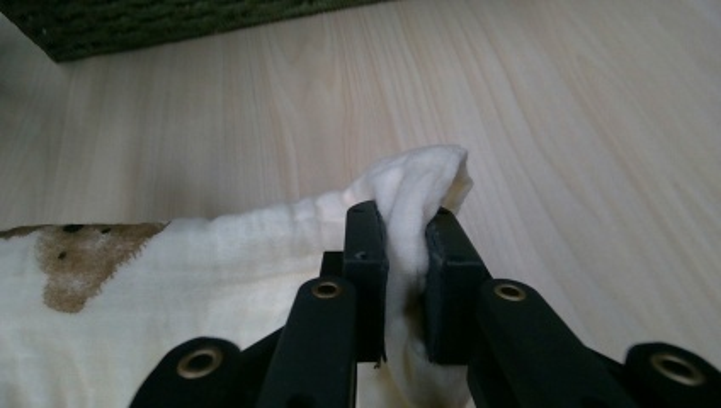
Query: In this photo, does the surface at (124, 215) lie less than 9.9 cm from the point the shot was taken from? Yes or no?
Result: No
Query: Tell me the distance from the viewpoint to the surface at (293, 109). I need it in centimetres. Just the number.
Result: 23.1
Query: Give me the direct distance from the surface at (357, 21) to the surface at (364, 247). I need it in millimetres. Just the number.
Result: 238
